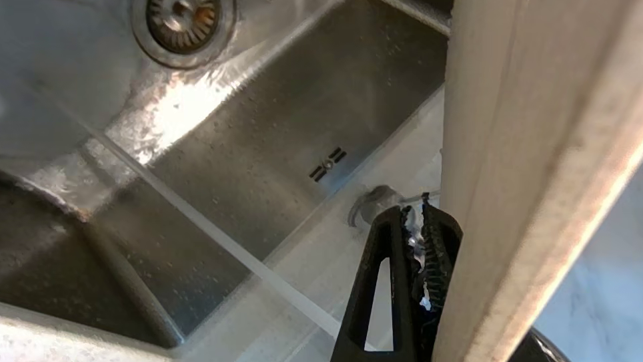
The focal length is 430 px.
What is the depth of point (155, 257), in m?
0.466
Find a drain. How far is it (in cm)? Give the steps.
Pixel: (181, 21)
Edges: (133, 31), (231, 31)
Size in pixels = 231 − 133 = 98 px
Physical size ≈ 10.5 cm
Distance from the camera = focal length × physical size / size in pixels = 430 × 10.5 / 98 = 46.1 cm
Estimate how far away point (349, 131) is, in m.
0.519
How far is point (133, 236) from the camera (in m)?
0.475
